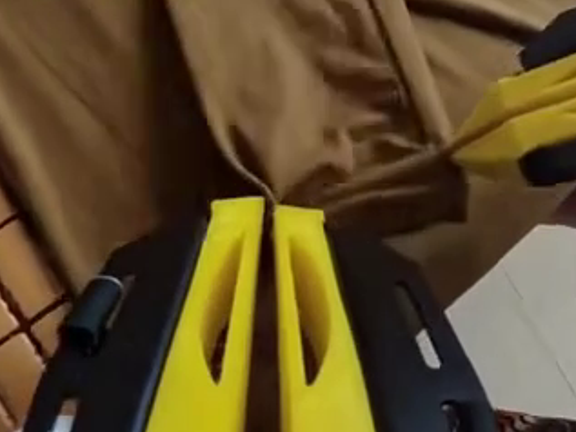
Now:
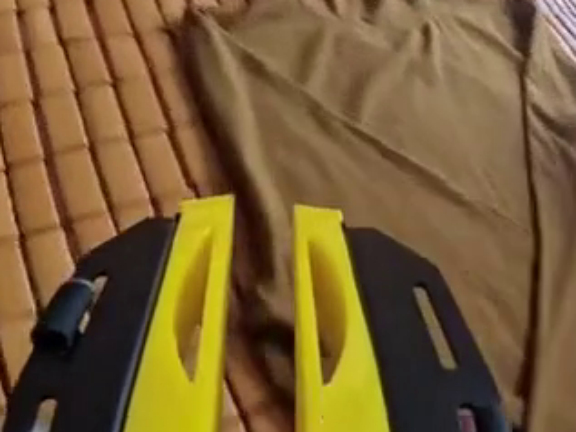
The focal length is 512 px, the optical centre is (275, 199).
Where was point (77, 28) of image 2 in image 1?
out of view
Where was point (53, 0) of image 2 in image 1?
out of view
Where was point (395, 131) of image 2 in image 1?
out of view
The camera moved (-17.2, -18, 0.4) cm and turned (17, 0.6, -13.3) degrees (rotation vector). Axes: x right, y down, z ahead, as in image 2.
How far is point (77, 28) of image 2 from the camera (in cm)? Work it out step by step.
In image 1: out of view, so can't triangulate
Depth by eye ≈ 28.9 cm
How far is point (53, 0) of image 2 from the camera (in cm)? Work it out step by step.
In image 1: out of view, so can't triangulate
Depth by eye ≈ 29.5 cm
